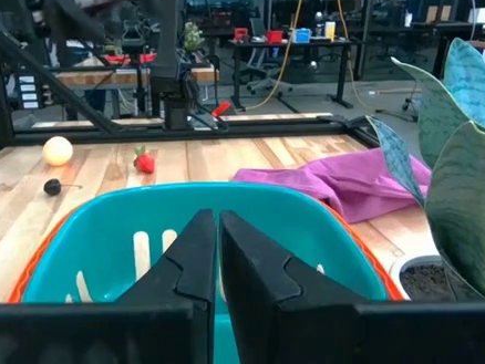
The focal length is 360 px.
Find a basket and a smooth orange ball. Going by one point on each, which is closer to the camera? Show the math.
Basket: pixel (83, 269), depth ~ 30.2 cm
Smooth orange ball: pixel (58, 147), depth ~ 63.7 cm
Comparison: 30.2 < 63.7
Answer: basket
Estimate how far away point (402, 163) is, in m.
0.229
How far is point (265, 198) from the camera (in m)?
0.318
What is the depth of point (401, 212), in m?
0.467
